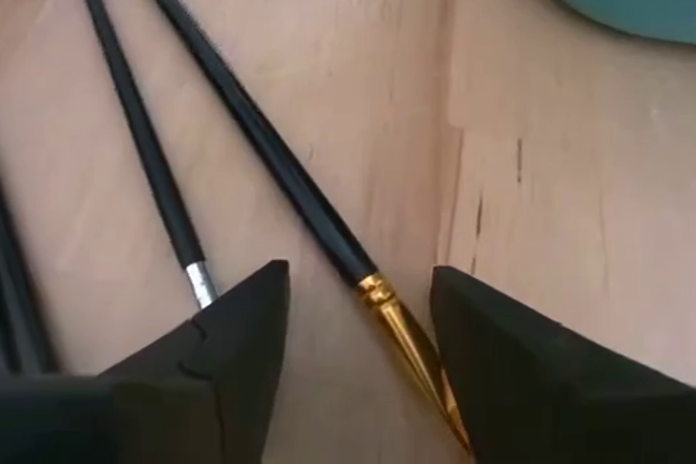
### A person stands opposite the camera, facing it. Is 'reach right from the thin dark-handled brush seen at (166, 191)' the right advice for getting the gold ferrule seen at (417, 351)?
no

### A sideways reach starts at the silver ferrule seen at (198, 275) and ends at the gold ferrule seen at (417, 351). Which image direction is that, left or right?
right

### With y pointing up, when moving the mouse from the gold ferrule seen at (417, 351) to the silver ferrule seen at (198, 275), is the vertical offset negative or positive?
positive

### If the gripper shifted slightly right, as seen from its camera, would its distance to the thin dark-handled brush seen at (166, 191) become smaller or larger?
larger

